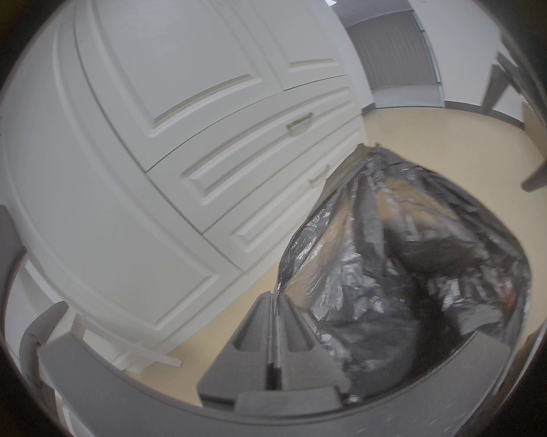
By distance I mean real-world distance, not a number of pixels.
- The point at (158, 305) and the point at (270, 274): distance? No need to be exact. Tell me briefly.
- Roughly 0.36 m.
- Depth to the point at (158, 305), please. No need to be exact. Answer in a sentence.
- It's roughly 0.31 m from the lens.
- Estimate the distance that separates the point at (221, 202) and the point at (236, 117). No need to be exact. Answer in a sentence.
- They're about 0.20 m apart.
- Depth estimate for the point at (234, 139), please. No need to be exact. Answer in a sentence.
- The camera is 0.30 m from the point at (234, 139).
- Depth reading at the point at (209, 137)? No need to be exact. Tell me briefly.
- 0.27 m.
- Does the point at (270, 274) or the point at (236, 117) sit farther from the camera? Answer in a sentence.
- The point at (270, 274) is further away.
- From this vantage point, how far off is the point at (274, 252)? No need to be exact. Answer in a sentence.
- The camera is 0.49 m from the point at (274, 252).
